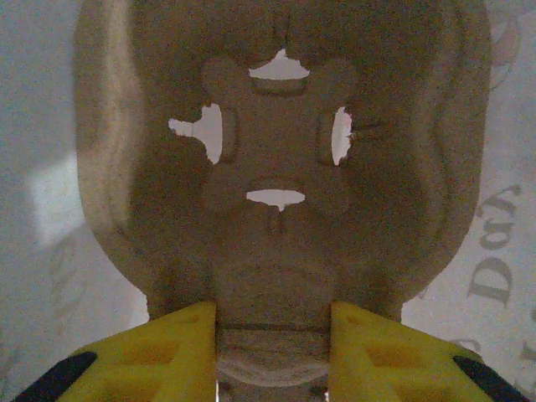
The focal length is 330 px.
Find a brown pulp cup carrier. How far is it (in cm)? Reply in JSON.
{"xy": [275, 167], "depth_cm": 11.2}
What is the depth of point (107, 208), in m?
0.09
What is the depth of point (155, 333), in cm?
7.2
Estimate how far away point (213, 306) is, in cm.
8.5
